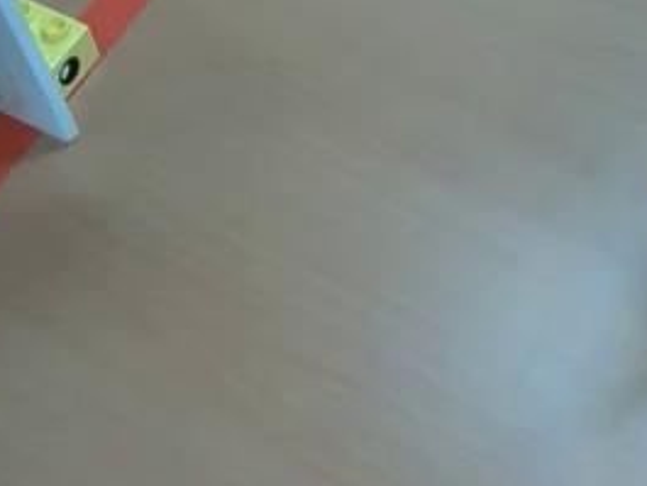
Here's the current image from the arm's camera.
Input: Under 6.8 inches from the camera, the spot at pixel x=13, y=86? Write 1 for yes and 0 for no.
Output: 0
Input: Estimate how far from the lens the spot at pixel x=611, y=350 is. In inches, please. A rough figure will do. Answer in a sentence.
Output: That's 13 inches.
Input: ok so the spot at pixel x=350, y=406 and the spot at pixel x=235, y=50, which one is further away from the camera in this shot
Answer in a sentence.
Output: The more distant is the spot at pixel x=235, y=50.
Input: From where the camera stands, is the spot at pixel x=67, y=470 or the spot at pixel x=76, y=1 closer? Answer in a sentence.
Output: The nearer one is the spot at pixel x=67, y=470.
Input: Find the real distance, not the image one, between the spot at pixel x=611, y=350 and the spot at pixel x=235, y=50. In inches, please. A rough figure will do. Tell me briefly.
Output: Just about 7 inches.
Input: Find the real distance, not the image one, between the spot at pixel x=67, y=470 and the spot at pixel x=350, y=406. In inches, please. A rough figure will do. Tell me briefly.
Output: roughly 4 inches
